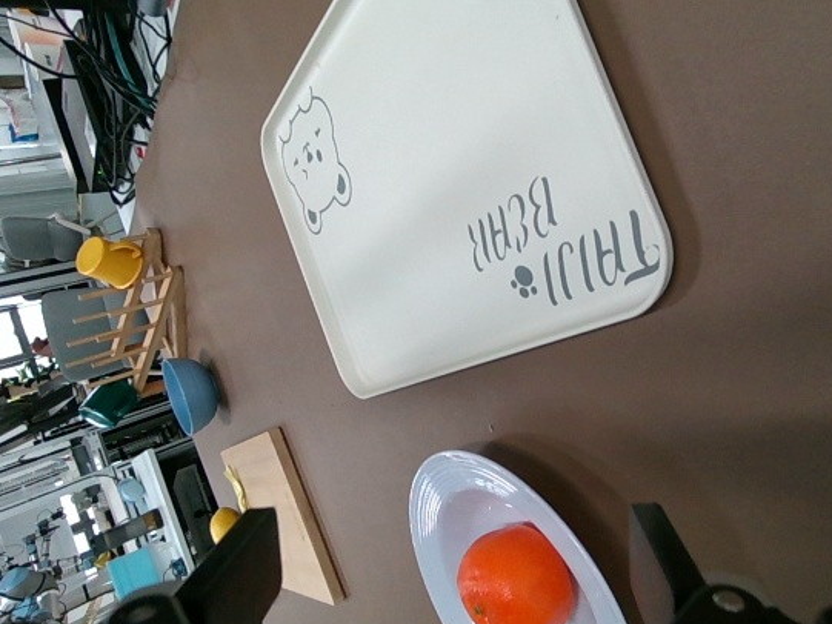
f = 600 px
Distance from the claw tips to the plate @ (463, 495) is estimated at 10.5 inches.
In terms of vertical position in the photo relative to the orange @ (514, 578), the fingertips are further up.
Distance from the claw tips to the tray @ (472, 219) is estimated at 9.0 inches.
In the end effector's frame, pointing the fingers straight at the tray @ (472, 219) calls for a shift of 0.1 inches left and 3.3 inches up.
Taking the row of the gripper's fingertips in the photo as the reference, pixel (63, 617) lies below it.
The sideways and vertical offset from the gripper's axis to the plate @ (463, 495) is 0.4 inches left and 4.3 inches down.
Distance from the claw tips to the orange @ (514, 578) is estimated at 8.7 inches.
